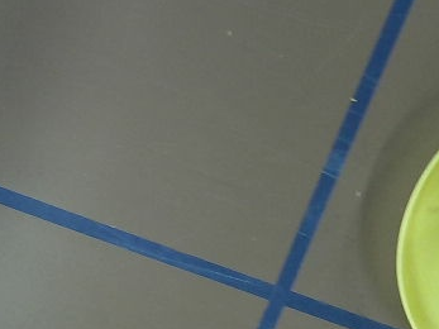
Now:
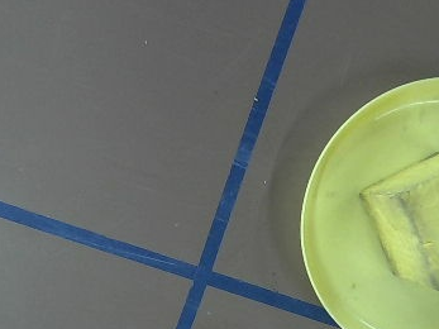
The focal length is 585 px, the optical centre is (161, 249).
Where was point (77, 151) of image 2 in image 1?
[147, 155]
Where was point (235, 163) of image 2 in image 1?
[324, 173]
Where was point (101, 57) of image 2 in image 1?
[177, 50]
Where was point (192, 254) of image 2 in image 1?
[270, 272]
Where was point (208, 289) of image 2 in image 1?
[285, 310]
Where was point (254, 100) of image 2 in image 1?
[350, 101]
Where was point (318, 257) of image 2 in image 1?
[414, 281]
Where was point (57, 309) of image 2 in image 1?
[120, 325]
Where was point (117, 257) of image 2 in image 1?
[186, 272]
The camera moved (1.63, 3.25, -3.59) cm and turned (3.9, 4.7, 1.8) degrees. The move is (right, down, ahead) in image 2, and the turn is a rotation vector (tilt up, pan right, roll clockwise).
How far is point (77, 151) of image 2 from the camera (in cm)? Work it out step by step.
Same point in image 1: (147, 155)
Lens distortion: small
Corrected for the turn = (147, 155) rotated by (-3.9, -4.7, -1.8) degrees = (97, 196)
Disparity in y = 196 - 151 = 45 px
Pixels from centre = 196 - 249 = -53 px
Depth = (focal length × move down - pixels from centre × move ahead) / disparity = (585 × 3.25 - (-53) × (-3.59)) / 45 = (1901.25 - 190.27) / 45 = 1710.98 / 45 = 38.0 cm
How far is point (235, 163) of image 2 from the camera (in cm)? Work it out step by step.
Same point in image 1: (324, 173)
Lens distortion: small
Corrected for the turn = (324, 173) rotated by (-3.9, -4.7, -1.8) degrees = (271, 210)
Disparity in y = 210 - 163 = 47 px
Pixels from centre = 210 - 249 = -39 px
Depth = (focal length × move down - pixels from centre × move ahead) / disparity = (585 × 3.25 - (-39) × (-3.59)) / 47 = (1901.25 - 140.01) / 47 = 1761.24 / 47 = 37.5 cm
